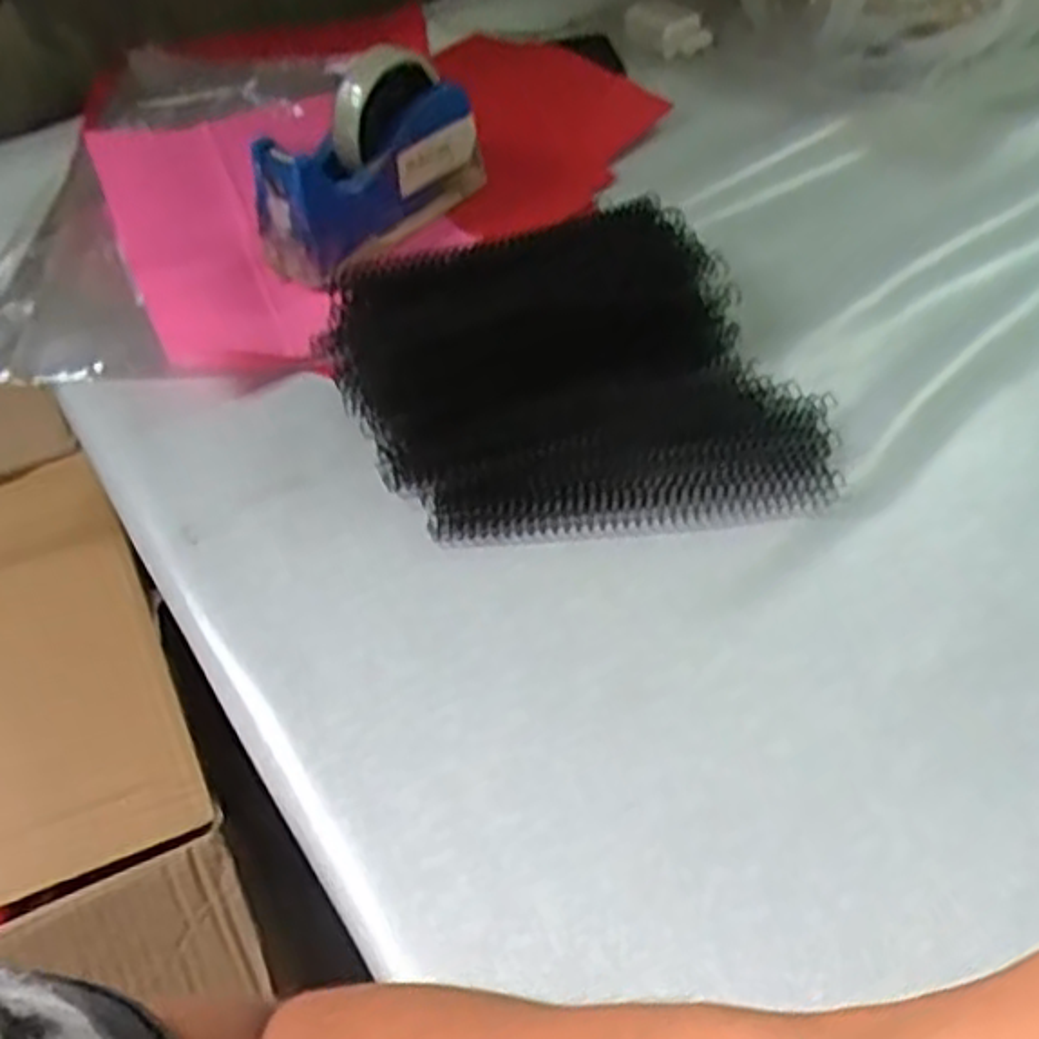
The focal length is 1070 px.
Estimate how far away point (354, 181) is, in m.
0.671
